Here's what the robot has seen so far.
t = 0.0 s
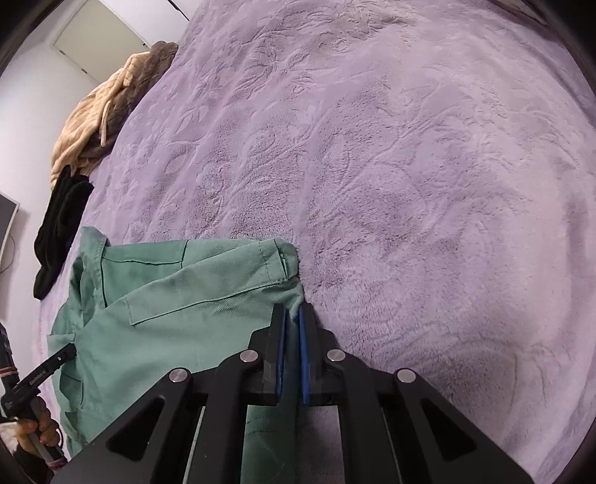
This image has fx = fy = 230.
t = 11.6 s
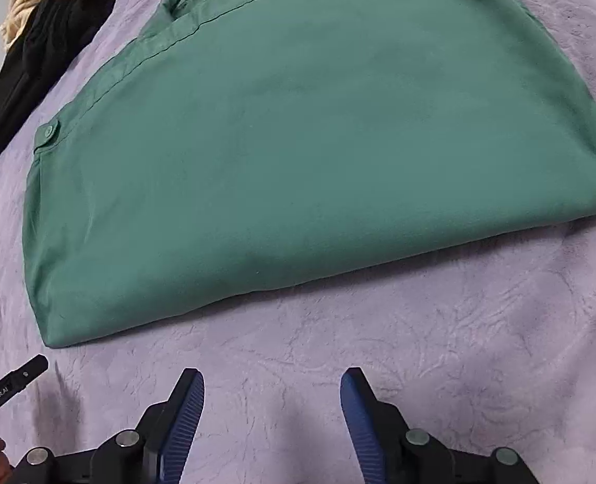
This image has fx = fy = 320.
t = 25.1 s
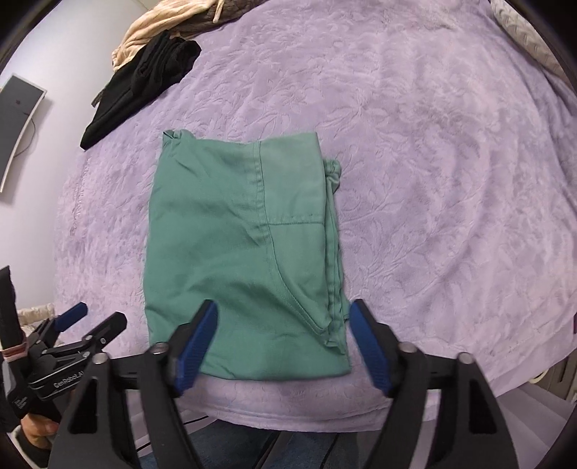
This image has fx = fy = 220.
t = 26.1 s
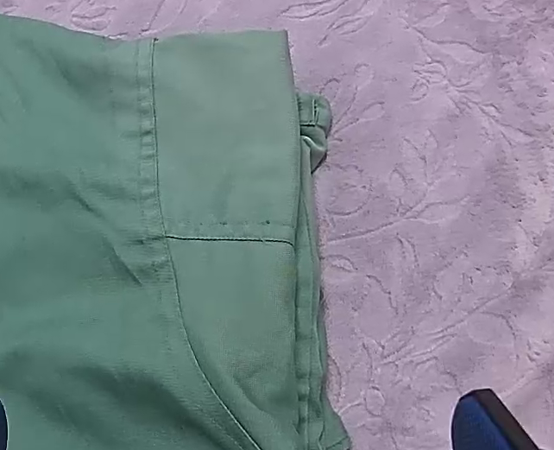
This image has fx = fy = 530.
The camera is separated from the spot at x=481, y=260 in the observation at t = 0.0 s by 8 cm.
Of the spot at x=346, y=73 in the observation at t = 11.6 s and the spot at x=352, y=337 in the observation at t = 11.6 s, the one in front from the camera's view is the spot at x=352, y=337 in the observation at t = 11.6 s.
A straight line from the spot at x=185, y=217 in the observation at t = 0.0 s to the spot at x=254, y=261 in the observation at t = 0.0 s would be 9 cm long.
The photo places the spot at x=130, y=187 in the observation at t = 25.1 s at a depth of 36 cm.
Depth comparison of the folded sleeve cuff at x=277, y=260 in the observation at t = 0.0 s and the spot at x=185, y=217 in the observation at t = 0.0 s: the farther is the spot at x=185, y=217 in the observation at t = 0.0 s.
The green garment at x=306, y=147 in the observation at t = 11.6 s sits 17 cm from the camera.
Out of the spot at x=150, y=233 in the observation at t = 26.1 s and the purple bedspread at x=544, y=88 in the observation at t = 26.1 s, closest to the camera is the spot at x=150, y=233 in the observation at t = 26.1 s.
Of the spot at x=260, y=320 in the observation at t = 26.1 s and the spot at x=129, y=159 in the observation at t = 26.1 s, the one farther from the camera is the spot at x=129, y=159 in the observation at t = 26.1 s.
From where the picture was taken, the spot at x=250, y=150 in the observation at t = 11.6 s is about 18 cm away.
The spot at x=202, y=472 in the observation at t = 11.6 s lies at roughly 18 cm from the camera.
